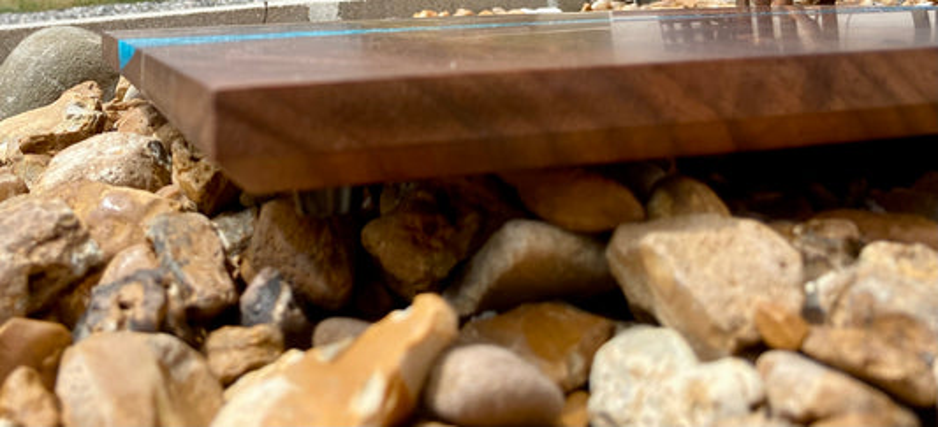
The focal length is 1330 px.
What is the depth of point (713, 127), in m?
0.37
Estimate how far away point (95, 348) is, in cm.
34.9
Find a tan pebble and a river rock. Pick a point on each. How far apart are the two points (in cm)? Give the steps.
Tan pebble: at (780, 325), depth ≈ 34.2 cm
River rock: at (706, 276), depth ≈ 35.5 cm
Gap across the image ≈ 2.1 cm
Depth gap = 35.5 - 34.2 = 1.3 cm
Distance = √(gap across the image² + depth gap²) = √(2.1² + 1.3²) = 2.5 cm
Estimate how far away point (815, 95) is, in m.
0.38
